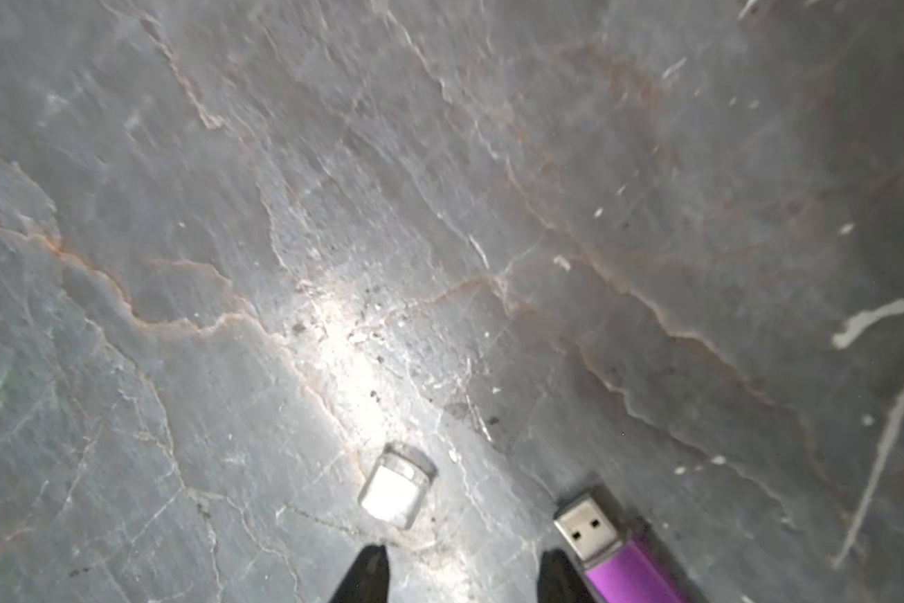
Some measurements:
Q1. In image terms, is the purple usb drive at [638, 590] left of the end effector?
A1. Nope.

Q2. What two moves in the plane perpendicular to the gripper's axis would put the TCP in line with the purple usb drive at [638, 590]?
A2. It's 4.4 cm to the right and 2.9 cm down in the gripper's frame.

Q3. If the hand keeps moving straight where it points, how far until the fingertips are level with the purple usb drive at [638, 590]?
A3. 1.6 cm along the approach axis.

